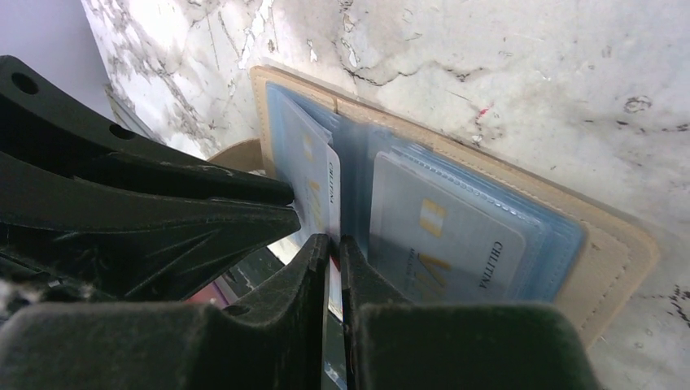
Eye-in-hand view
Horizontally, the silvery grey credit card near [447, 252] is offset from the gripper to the right.
